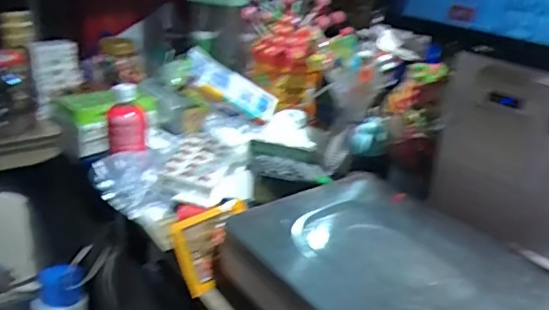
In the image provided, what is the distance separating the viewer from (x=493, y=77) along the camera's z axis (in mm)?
611

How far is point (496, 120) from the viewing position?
2.015ft

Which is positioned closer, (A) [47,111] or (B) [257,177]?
(B) [257,177]

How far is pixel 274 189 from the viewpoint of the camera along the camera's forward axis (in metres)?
0.76

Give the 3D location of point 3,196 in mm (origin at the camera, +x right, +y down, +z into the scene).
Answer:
(-540, 83, 1014)

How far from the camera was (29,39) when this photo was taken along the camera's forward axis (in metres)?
0.88

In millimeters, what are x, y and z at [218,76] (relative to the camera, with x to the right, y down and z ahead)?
(-93, -130, 847)

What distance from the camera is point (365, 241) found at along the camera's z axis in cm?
58.8

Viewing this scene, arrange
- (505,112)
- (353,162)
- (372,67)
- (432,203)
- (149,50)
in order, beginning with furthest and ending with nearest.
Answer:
(149,50), (353,162), (372,67), (432,203), (505,112)

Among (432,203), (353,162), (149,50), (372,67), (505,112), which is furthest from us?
(149,50)

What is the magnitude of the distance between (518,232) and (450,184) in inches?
4.21

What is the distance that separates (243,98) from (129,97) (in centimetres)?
20.2

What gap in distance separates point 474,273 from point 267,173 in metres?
0.30

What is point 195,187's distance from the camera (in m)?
0.80

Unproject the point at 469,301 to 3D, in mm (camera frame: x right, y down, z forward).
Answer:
(191, 143, 499)

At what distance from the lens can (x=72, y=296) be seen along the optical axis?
0.92m

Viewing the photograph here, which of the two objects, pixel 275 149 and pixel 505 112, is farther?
pixel 275 149

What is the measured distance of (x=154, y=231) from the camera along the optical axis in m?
0.74

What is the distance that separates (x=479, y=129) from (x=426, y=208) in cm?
13.6

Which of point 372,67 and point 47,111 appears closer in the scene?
point 372,67

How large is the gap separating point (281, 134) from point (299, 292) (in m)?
0.40

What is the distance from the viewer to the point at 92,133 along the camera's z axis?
0.87 metres

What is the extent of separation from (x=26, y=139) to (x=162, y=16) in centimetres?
43.5
